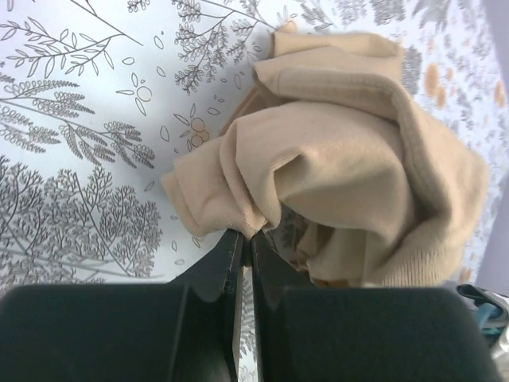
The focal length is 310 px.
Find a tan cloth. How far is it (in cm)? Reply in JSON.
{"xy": [386, 187], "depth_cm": 13.7}
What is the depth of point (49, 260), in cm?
15.3
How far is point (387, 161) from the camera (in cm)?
13.2
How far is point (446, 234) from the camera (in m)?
0.14
